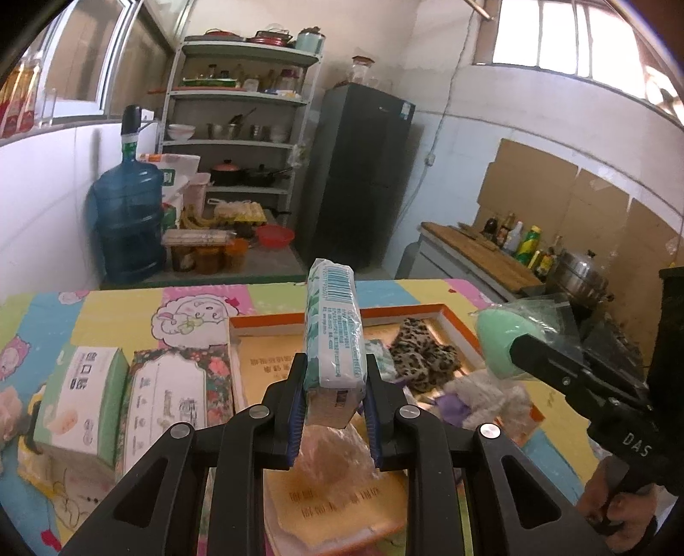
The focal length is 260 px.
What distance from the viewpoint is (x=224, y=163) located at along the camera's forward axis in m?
1.704

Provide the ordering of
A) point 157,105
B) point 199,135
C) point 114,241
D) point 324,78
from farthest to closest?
point 324,78
point 199,135
point 157,105
point 114,241

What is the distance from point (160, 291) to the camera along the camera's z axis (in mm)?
306

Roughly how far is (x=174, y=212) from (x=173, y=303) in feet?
3.152

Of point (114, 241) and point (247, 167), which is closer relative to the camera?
point (114, 241)

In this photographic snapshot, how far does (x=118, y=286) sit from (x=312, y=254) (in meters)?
1.494

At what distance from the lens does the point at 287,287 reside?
386 mm

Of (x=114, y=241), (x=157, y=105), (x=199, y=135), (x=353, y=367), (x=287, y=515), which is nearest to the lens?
(x=353, y=367)

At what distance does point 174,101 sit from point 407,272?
2.081 metres

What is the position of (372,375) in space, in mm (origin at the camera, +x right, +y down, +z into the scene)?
(14, 33, 101)

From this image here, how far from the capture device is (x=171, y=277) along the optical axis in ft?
2.637

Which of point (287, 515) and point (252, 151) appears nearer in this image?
point (287, 515)

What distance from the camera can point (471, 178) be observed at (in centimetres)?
148.2

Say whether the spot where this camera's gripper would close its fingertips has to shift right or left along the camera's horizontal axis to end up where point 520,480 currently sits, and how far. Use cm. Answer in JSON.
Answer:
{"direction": "right", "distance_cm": 5.0}

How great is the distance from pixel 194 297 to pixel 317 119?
2.113 metres

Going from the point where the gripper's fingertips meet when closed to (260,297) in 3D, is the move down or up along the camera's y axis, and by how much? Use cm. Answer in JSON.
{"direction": "up", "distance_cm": 2.8}

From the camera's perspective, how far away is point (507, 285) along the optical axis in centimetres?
82.1

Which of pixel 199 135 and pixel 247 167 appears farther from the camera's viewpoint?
pixel 247 167

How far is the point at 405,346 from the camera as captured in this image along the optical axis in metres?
0.285

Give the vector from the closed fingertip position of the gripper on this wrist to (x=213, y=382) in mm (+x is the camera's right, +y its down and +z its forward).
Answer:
(-86, 28, 33)

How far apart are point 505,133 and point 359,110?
0.988 metres

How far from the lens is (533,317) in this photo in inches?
4.93

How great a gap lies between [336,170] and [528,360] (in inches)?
72.48

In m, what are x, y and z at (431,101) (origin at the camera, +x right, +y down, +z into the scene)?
(0.768, -1.555, 1.628)

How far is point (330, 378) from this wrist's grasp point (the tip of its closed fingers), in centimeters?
3.6

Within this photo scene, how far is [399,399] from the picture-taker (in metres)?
0.088

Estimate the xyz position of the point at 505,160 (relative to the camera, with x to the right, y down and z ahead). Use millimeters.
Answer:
(1021, -800, 1206)
